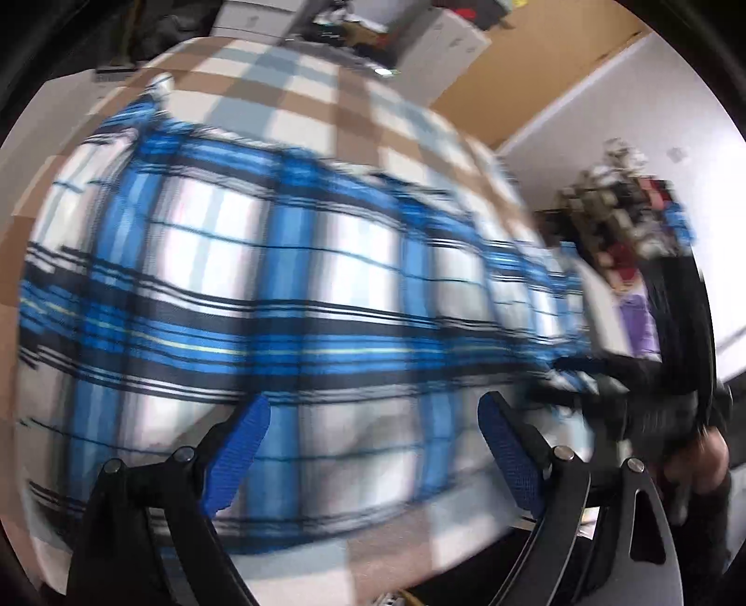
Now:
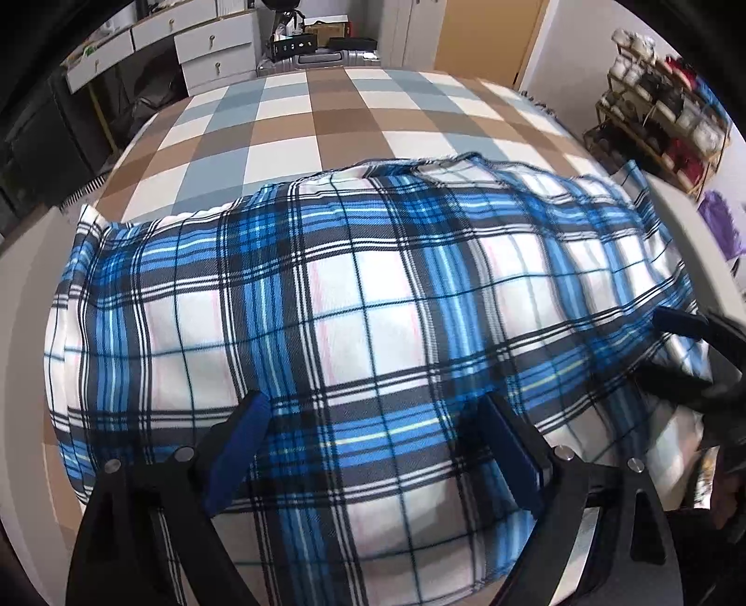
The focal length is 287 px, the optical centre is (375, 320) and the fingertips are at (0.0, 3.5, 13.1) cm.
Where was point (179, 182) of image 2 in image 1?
[209, 108]
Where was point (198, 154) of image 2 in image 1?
[231, 93]
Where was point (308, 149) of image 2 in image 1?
[323, 134]
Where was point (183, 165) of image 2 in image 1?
[216, 96]
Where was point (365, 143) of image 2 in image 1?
[367, 151]
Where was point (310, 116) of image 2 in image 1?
[333, 107]
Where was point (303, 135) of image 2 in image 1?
[322, 120]
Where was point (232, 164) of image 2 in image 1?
[259, 116]
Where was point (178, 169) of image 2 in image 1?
[210, 96]
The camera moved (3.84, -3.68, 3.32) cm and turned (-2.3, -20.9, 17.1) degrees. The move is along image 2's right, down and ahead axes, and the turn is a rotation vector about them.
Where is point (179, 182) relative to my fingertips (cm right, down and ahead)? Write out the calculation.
Match in image 1: (209, 108)
Lens distortion: too large to triangulate
Estimated depth ≈ 18.3 cm
Right of the camera ≈ -16.9 cm
Down from the camera ≈ -11.8 cm
Offset = (right, down, depth) - fingertips = (-16.9, -11.8, 18.3) - (0.0, 3.5, 13.1) = (-16.9, -15.3, 5.2) cm
Between the fingers? no
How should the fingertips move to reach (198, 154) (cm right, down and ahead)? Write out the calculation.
Match in image 1: (231, 93)
Lens distortion: too large to triangulate
Estimated depth ≈ 20.1 cm
Right of the camera ≈ -16.8 cm
Down from the camera ≈ -15.8 cm
Offset = (right, down, depth) - fingertips = (-16.8, -15.8, 20.1) - (0.0, 3.5, 13.1) = (-16.8, -19.3, 7.0) cm
Between the fingers? no
